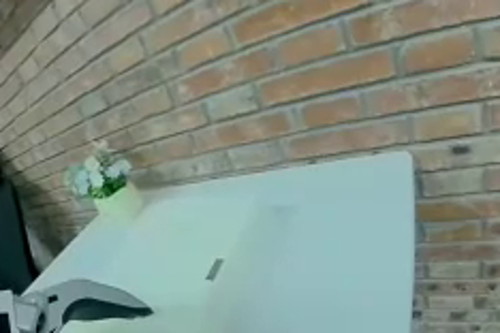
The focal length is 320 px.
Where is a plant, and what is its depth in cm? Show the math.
Location: (101, 176)
Endpoints: (75, 195), (121, 157)
Size in pixels = sqrt((121 - 75)^2 + (195 - 157)^2) = 60 px
True size ≈ 14.5 cm
Distance = focal length * true size / size in pixels = 320 * 14.5 / 60 = 77.3 cm
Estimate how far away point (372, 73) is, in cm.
46.2
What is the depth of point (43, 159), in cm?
109.2
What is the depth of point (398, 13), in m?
0.389
